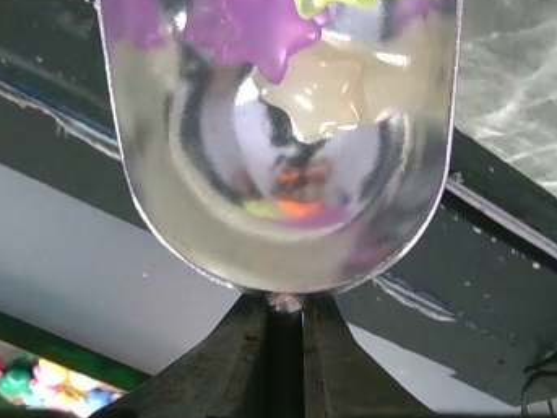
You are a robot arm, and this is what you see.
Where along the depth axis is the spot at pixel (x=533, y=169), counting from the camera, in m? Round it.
Approximately 0.26 meters.
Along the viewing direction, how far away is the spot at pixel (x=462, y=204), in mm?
Approximately 292 millimeters.
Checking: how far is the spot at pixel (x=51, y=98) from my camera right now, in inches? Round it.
Approximately 11 inches.
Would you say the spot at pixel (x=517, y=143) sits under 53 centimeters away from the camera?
Yep.
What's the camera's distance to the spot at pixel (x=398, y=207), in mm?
Approximately 115 millimeters.
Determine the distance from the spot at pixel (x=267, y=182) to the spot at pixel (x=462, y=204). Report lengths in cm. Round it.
Approximately 20 centimeters.
